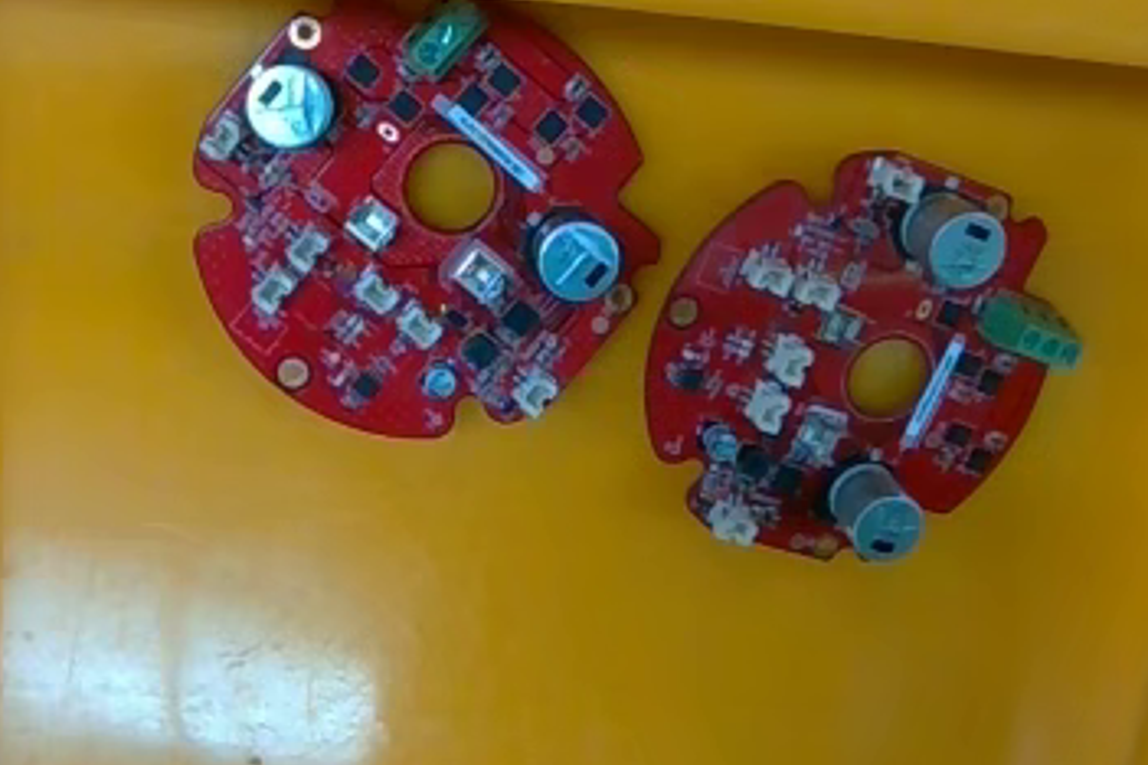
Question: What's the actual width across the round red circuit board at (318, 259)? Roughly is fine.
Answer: 0.09 metres

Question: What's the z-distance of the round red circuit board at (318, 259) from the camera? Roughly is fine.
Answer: 0.26 metres

